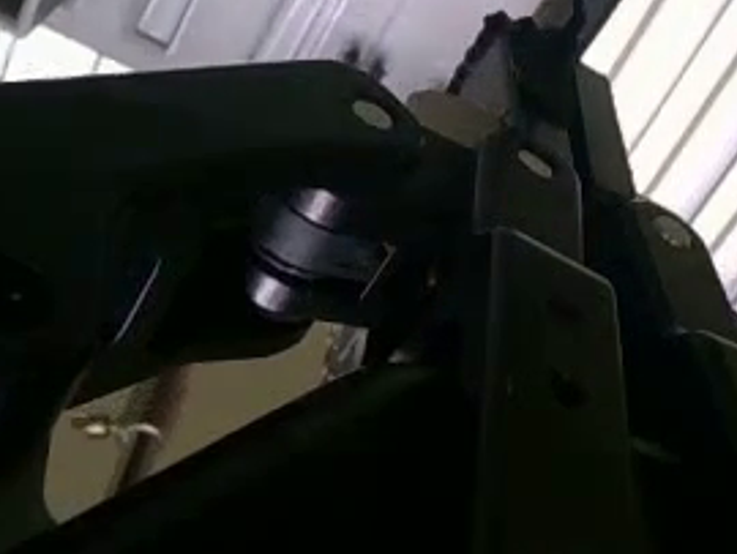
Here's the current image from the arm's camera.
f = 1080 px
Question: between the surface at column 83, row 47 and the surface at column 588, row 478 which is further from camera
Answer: the surface at column 83, row 47

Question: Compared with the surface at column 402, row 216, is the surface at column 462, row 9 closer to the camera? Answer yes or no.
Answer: no

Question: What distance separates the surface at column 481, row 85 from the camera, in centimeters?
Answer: 15.4 centimetres

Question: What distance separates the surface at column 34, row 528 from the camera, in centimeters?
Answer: 7.4 centimetres

